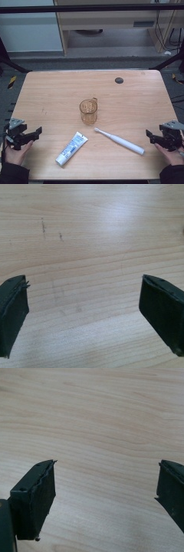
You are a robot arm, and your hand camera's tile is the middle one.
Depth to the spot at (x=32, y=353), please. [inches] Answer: Somewhere near 5.3 inches.
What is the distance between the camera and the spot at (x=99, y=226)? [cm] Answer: Roughly 23.9 centimeters.
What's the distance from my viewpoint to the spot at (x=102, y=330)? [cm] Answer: 16.0 centimeters from the camera.
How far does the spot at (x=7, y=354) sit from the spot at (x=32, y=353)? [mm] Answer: About 77 millimeters.
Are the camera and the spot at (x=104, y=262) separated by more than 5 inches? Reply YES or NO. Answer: YES
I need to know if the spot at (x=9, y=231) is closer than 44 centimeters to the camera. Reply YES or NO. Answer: YES
